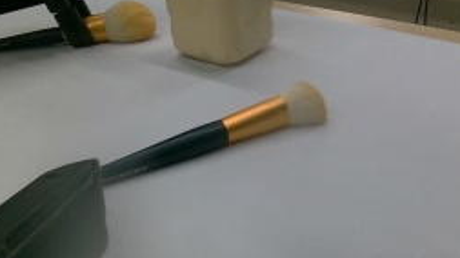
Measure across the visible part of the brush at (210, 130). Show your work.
Physical size ≈ 12.9 cm
Edge pixels: (134, 153), (322, 99)
Size in pixels = √((322 - 134)² + (153 - 99)²) = 196 px
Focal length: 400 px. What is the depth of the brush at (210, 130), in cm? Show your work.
Depth = focal length · physical size / size in pixels = 400 · 12.9 / 196 = 26.3 cm
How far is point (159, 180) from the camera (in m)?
0.24
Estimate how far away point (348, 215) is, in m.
0.21
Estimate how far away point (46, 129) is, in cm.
29.1
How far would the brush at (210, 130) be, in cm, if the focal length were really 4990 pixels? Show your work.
Depth = focal length · physical size / size in pixels = 4990 · 12.9 / 196 = 328.4 cm
